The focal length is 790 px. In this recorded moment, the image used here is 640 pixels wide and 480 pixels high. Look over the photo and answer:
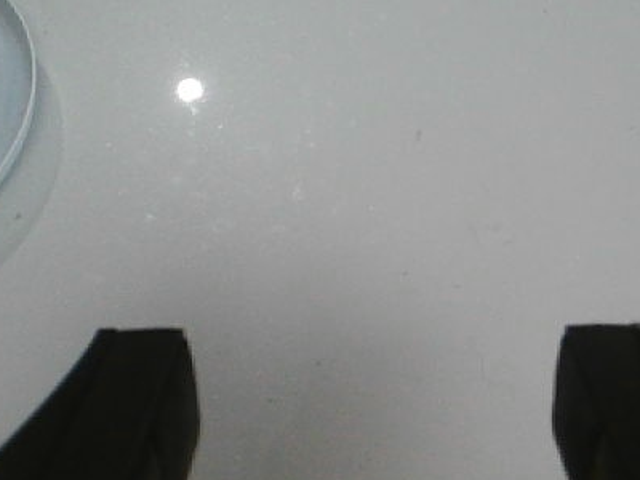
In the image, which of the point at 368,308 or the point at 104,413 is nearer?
the point at 104,413

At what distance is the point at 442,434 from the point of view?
0.349 metres

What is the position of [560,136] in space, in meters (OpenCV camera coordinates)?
(0.123, -0.053, 0.396)

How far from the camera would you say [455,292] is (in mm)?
370

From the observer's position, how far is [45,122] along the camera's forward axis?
1.339 ft

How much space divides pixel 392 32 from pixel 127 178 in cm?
16.0

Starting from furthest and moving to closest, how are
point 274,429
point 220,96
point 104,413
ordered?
point 220,96
point 274,429
point 104,413

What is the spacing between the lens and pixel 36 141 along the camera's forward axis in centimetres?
40.5

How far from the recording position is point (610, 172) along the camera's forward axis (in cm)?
38.8

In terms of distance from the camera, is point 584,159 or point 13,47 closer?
point 584,159

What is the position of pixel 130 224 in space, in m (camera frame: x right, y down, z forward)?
(-0.091, -0.008, 0.387)

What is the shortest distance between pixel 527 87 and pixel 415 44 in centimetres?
6.4

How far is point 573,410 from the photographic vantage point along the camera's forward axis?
4.01 inches

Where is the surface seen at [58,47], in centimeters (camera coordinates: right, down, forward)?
(-14.0, -10.4, 42.4)

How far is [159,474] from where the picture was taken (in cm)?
9.4

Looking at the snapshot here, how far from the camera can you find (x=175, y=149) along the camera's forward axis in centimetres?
40.0

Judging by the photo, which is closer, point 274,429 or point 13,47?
point 274,429

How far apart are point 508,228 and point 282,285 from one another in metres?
0.112

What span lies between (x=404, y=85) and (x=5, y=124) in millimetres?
205

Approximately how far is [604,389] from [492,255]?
28.4 centimetres

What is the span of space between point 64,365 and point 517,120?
24.7 centimetres

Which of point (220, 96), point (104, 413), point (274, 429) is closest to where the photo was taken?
point (104, 413)

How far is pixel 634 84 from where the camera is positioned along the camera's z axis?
0.405m
